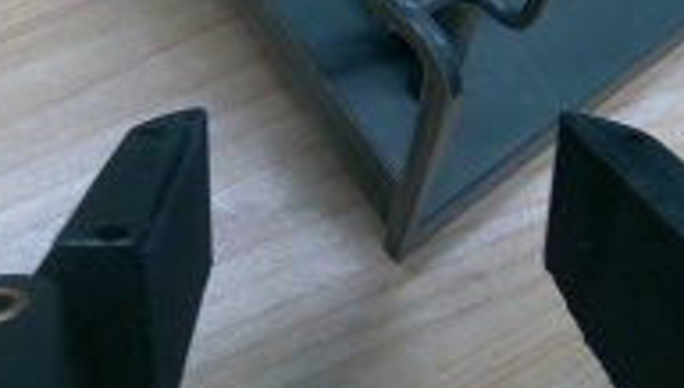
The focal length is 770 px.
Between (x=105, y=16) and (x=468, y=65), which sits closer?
(x=468, y=65)

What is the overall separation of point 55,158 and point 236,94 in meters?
0.037

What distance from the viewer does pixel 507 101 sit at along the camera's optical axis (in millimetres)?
137

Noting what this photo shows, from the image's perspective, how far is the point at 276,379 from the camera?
0.129m

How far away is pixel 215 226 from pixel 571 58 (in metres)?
0.072

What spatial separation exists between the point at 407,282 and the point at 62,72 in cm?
7.8

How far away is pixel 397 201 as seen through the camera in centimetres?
12.4

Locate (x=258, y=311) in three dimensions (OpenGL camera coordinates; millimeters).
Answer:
(-15, -20, -134)

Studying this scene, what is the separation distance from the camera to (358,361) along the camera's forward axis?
0.432 ft

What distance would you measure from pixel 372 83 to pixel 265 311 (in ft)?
0.141

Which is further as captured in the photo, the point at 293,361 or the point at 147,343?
the point at 293,361

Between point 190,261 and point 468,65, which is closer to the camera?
point 190,261

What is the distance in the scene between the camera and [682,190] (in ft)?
0.265

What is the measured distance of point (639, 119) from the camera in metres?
0.156

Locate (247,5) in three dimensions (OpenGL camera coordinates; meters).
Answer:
(-0.016, 0.031, -0.125)

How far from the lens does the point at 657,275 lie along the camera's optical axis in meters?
0.078

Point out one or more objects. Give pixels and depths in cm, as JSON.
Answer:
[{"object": "rack", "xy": [422, 144], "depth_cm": 10.7}]

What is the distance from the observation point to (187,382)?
127 millimetres
